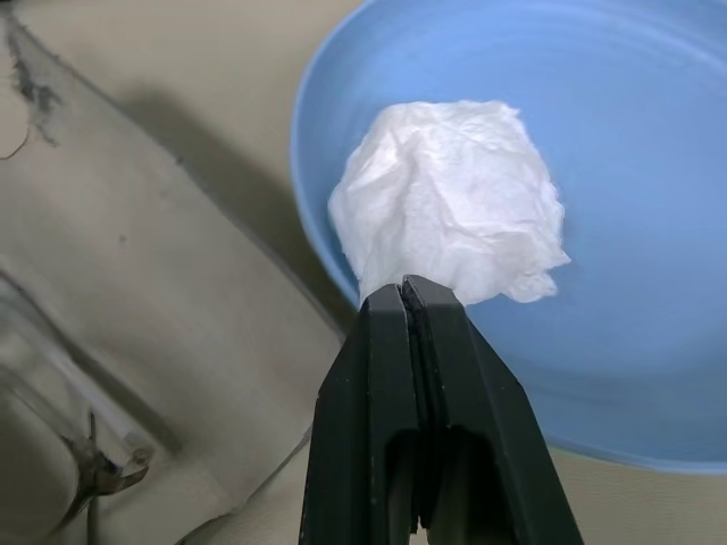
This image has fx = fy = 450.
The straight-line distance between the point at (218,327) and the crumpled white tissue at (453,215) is 80 millimetres.
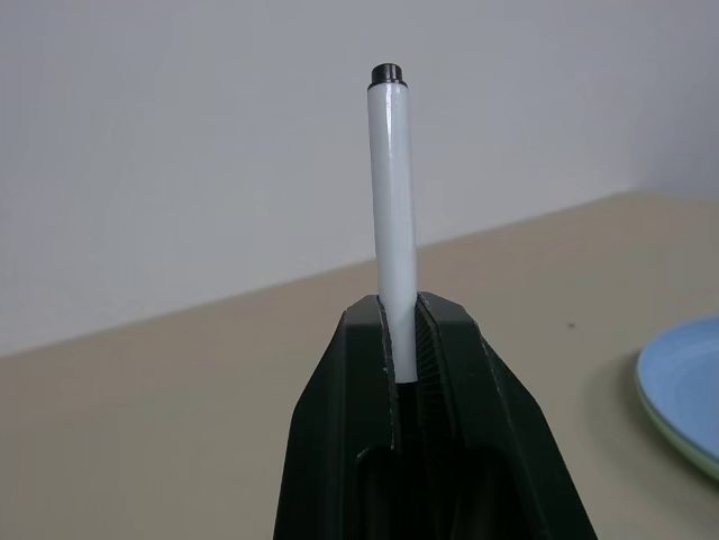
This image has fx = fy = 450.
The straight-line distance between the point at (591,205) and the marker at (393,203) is 803 millimetres.
